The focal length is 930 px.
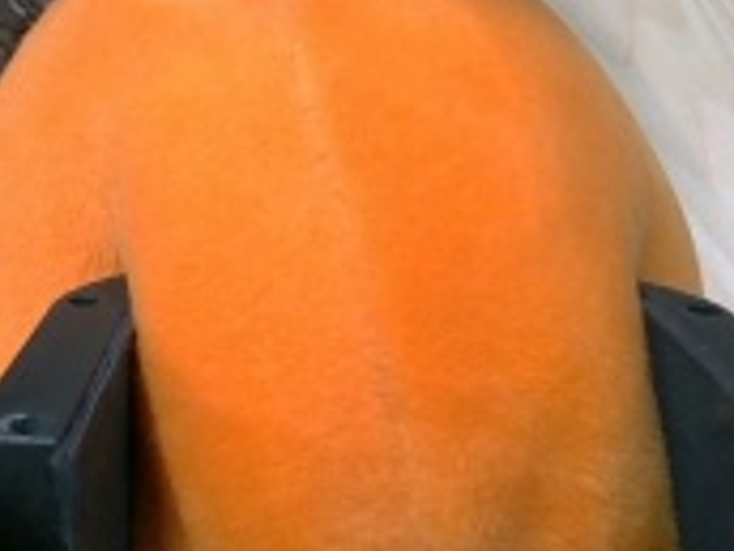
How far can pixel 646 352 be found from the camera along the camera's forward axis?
91mm

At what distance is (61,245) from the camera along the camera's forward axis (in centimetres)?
9.3

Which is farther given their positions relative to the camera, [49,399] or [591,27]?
[591,27]

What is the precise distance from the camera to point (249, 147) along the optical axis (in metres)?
0.084

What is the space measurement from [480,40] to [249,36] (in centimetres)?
2.3

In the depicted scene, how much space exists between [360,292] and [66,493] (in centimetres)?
2.9

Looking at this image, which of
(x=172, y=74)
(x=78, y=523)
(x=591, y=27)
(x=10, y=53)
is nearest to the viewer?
(x=78, y=523)

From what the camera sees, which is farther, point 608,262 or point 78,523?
point 608,262

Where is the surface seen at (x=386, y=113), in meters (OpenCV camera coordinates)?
(0.002, -0.015, 0.086)

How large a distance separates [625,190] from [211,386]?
0.162 feet

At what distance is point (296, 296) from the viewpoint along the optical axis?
0.079 metres

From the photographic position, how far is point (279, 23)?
0.089 m

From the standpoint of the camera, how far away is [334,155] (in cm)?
8.3

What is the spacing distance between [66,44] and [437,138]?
42mm

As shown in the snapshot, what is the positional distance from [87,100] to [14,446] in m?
0.042

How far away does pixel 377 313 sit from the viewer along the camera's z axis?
0.079m

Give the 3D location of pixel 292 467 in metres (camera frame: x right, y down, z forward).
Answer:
(-0.006, 0.016, 0.075)

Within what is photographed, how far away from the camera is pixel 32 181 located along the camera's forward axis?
0.310 ft

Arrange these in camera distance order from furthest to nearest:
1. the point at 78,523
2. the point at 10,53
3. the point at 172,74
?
the point at 10,53 → the point at 172,74 → the point at 78,523

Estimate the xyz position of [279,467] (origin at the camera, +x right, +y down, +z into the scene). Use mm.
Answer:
(-7, 16, 75)

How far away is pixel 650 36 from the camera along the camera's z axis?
0.876 feet

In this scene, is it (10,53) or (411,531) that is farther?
(10,53)
